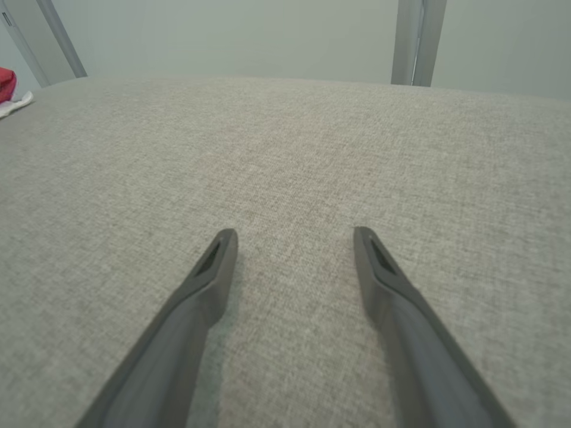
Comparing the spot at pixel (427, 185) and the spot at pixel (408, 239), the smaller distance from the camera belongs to the spot at pixel (408, 239).
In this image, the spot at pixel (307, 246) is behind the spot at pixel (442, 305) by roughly 0.022 m.
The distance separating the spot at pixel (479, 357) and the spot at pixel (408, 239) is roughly 0.043 m.
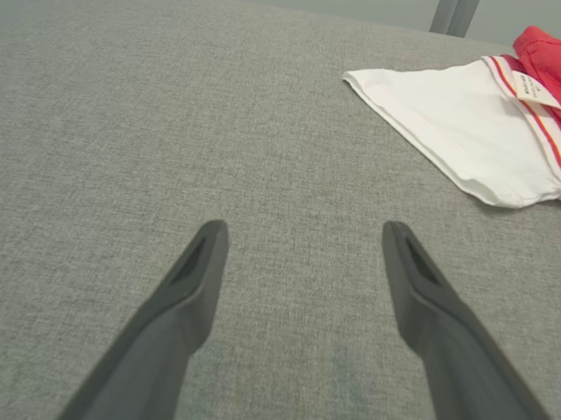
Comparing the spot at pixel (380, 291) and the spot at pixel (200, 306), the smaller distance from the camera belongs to the spot at pixel (200, 306).
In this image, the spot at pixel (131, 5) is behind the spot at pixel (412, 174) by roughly 0.136 m.
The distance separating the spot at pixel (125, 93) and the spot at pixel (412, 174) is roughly 0.171 m.
